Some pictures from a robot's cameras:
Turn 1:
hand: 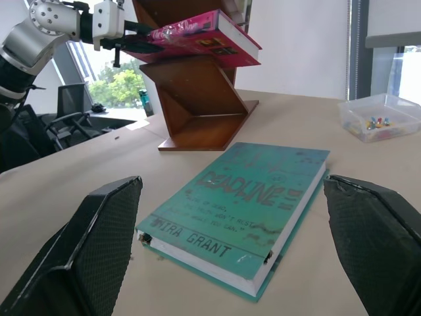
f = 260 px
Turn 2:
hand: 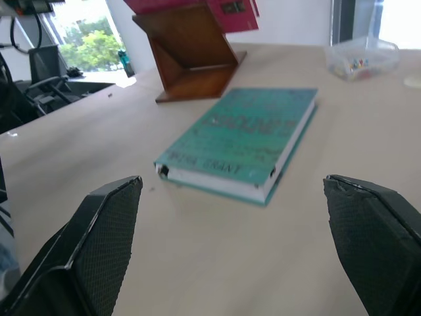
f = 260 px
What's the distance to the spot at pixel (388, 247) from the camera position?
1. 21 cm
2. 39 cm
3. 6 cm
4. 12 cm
3
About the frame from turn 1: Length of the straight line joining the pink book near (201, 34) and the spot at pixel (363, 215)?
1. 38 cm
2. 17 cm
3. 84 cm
1
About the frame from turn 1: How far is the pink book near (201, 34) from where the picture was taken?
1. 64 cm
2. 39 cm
2
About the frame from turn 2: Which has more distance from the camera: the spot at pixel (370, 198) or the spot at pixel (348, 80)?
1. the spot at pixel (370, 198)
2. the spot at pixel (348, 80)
2
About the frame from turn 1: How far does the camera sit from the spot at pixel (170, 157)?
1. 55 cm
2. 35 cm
1
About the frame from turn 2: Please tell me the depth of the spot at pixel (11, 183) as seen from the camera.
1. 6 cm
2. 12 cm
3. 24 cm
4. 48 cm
4
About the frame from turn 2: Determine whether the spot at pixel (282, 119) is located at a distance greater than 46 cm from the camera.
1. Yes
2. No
2
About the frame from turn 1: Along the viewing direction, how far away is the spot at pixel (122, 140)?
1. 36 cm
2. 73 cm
2
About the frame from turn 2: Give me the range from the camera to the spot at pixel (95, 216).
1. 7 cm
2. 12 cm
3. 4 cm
1
